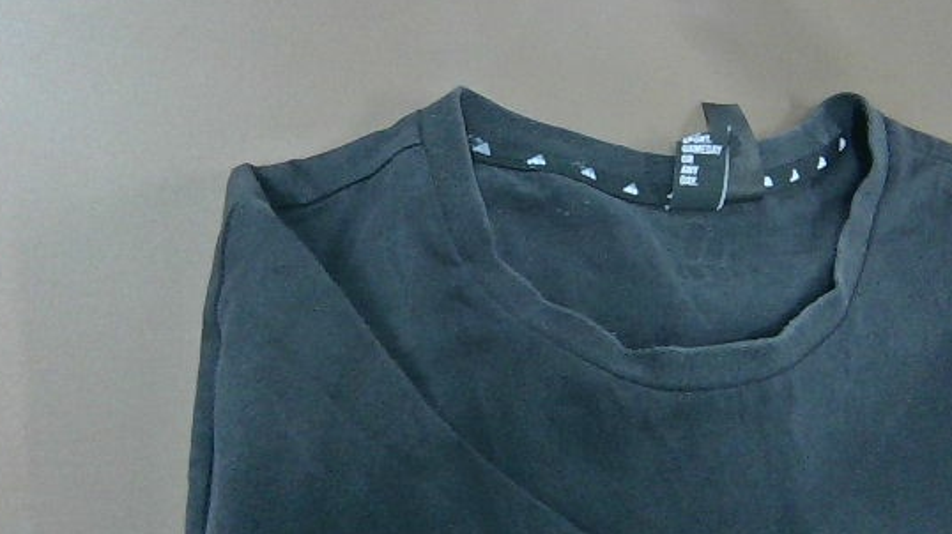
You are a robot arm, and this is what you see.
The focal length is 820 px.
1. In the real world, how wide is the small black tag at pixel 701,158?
21 millimetres
